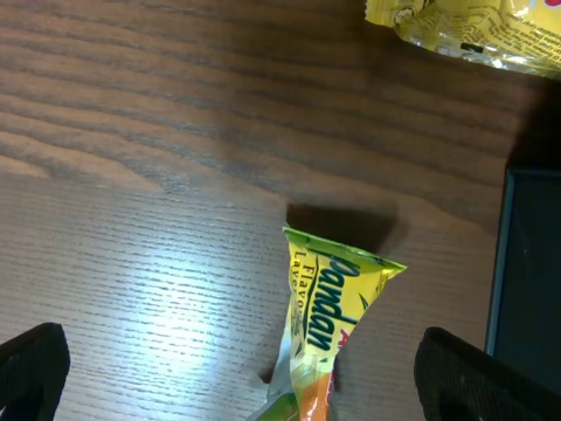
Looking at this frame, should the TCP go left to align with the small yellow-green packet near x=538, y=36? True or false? False
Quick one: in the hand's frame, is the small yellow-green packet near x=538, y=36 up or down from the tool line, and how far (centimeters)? Up 6.9cm
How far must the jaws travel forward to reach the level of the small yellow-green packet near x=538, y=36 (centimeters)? 9.3cm
